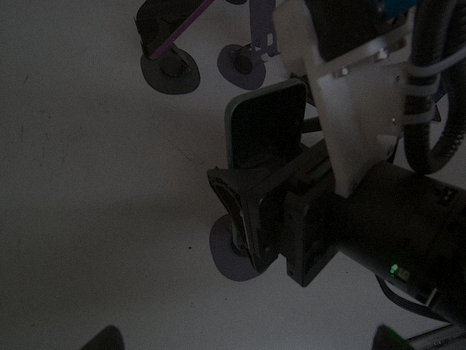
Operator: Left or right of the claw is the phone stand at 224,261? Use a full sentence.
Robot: Compared with the jaws, the phone stand at 224,261 is off to the left.
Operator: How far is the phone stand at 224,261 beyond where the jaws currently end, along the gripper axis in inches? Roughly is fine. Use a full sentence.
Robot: In the gripper's forward direction, the gap from the tips to the phone stand at 224,261 measures 7 inches.
